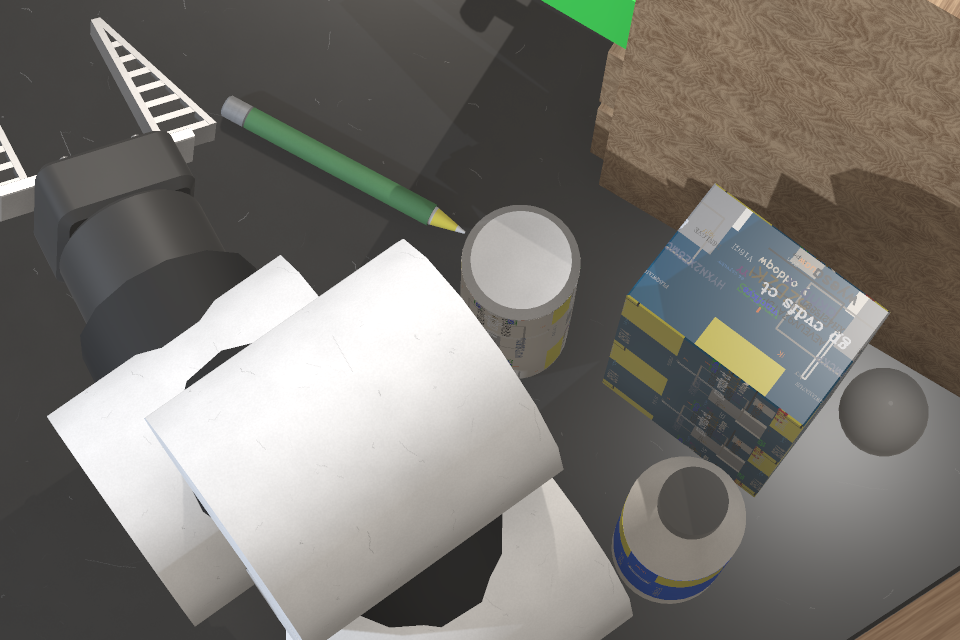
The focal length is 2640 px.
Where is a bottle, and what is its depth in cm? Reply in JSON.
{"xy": [678, 529], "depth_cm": 113.5}
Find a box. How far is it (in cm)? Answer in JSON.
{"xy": [737, 339], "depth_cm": 111.3}
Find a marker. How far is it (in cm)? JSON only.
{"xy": [336, 164], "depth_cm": 130.5}
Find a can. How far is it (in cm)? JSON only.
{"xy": [522, 283], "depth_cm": 116.6}
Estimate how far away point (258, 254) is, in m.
1.305
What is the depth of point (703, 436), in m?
1.243
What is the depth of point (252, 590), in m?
1.267
